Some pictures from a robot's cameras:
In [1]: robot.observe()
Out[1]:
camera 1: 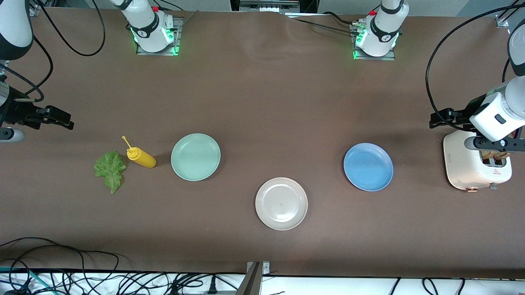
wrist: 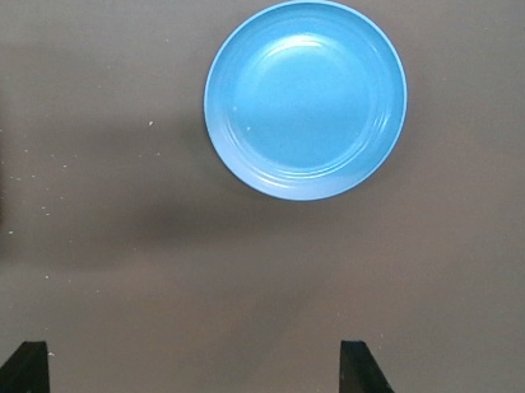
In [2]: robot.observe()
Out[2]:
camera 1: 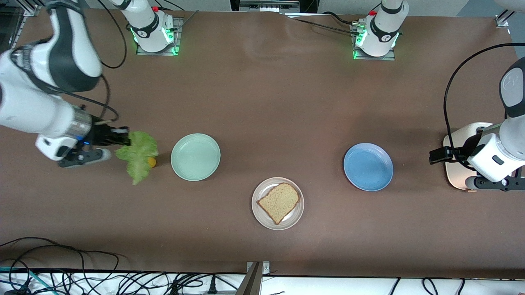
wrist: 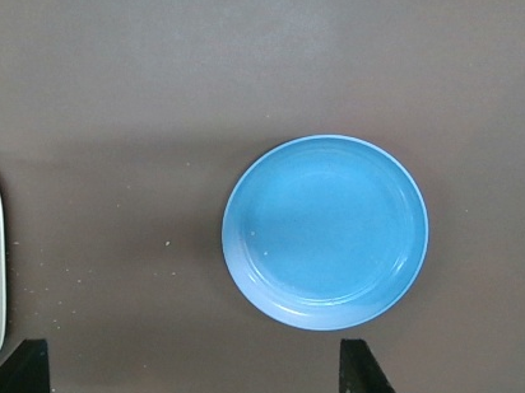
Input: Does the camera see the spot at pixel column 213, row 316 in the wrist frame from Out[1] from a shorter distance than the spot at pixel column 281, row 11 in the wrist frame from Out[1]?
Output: No.
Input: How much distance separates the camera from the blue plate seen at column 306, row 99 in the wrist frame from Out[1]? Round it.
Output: 50 centimeters.
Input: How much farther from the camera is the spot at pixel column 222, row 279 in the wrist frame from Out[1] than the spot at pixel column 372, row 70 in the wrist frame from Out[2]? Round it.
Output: 9 centimeters.
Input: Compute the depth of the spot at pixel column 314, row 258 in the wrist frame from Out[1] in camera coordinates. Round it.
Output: 56 centimeters.
